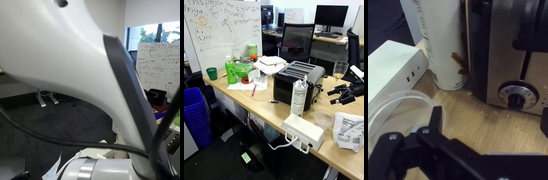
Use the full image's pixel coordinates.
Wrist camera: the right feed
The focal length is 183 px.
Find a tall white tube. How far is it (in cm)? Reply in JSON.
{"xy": [446, 37], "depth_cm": 23.7}
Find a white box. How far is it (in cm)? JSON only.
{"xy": [369, 74], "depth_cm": 28.0}
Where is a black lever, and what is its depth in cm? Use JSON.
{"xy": [533, 39], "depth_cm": 15.5}
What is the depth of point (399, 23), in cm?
210.7
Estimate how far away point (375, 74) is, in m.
0.28
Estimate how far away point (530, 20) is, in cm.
16.2
